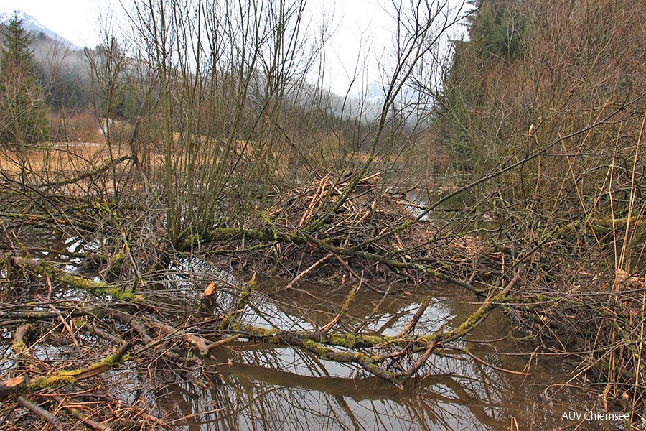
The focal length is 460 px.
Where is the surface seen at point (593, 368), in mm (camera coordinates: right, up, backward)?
(2405, -1360, -4055)

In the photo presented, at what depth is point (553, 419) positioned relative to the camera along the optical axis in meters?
3.46

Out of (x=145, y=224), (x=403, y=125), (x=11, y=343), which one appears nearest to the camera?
(x=11, y=343)

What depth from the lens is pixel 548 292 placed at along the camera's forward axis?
378cm

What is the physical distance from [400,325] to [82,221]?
433 cm

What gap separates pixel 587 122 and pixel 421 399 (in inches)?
181

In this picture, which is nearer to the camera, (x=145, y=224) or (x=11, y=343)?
(x=11, y=343)

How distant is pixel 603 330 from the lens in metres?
4.07

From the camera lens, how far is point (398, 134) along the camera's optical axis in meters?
7.40

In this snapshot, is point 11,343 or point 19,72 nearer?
point 11,343

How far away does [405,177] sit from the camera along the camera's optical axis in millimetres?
9836

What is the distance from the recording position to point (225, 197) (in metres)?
7.03

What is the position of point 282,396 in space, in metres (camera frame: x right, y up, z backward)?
(-0.33, -1.46, -3.70)

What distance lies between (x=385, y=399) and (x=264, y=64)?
4036 mm

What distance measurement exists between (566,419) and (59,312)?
378 centimetres

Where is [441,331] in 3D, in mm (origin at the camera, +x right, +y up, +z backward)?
(971, -947, -3734)

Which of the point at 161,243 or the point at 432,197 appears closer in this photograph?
the point at 161,243

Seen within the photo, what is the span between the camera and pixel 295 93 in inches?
327

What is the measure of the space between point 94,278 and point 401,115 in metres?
4.74

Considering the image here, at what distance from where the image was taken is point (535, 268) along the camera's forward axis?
5059 millimetres

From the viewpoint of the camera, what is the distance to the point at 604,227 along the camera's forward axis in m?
5.01

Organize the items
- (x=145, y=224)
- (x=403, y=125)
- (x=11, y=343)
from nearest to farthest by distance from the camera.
(x=11, y=343) → (x=145, y=224) → (x=403, y=125)

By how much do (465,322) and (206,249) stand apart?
3.21 metres
